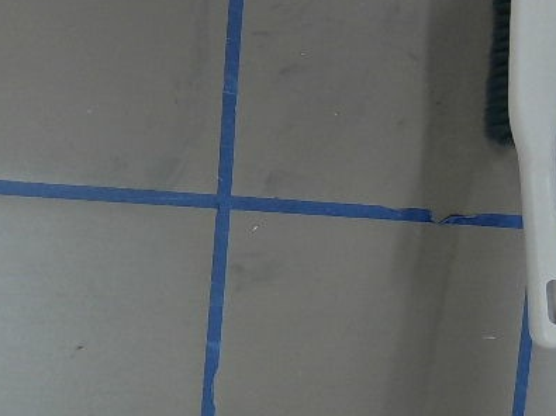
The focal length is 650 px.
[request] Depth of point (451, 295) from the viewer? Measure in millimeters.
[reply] about 484 mm
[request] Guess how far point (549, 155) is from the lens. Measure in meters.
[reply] about 0.427 m
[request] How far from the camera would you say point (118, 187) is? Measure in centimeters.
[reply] about 45.6 cm
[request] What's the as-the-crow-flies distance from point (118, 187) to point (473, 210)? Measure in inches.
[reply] about 10.1 in
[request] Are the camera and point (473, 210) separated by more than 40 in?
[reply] no
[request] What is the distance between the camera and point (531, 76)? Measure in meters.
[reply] about 0.424 m
